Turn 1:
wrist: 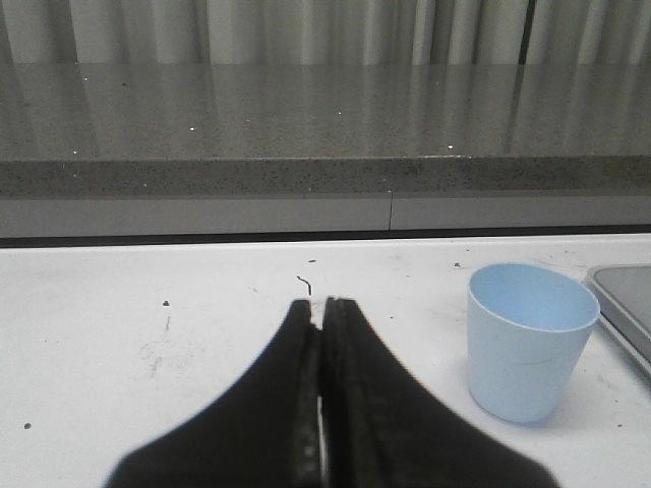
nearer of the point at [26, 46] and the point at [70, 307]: the point at [70, 307]
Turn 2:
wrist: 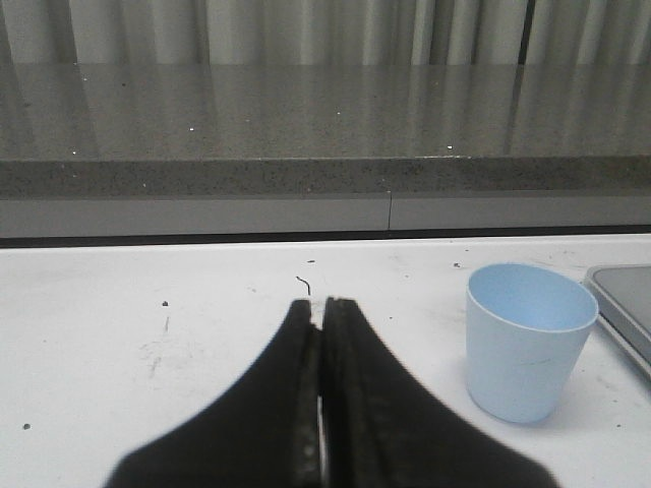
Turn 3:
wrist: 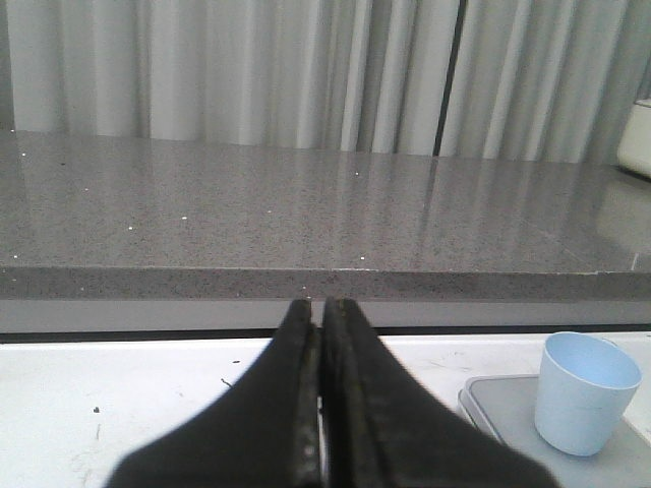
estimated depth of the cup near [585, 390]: 39.6 cm
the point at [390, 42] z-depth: 114.9 cm
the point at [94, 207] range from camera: 71.4 cm
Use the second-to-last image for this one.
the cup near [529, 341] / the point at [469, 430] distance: 23.9 cm
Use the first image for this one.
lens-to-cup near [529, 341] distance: 28.3 cm
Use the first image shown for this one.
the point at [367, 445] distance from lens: 6.8 cm
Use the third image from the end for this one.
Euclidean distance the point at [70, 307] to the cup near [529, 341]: 36.9 cm
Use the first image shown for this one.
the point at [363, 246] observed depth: 54.0 cm
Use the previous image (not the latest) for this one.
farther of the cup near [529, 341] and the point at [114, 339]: the point at [114, 339]
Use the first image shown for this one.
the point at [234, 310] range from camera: 43.3 cm
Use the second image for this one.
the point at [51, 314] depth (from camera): 42.6 cm
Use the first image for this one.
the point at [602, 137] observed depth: 57.7 cm
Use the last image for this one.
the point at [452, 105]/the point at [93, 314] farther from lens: the point at [452, 105]
